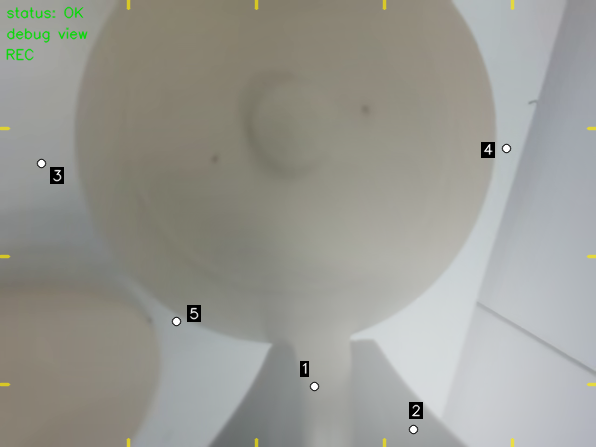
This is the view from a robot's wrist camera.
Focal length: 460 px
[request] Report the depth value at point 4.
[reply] ~32.6 cm
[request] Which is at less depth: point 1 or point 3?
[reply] point 1
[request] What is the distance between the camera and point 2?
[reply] ~7.6 cm
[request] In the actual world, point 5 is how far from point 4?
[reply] ~24.9 cm
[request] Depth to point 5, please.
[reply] ~20.4 cm
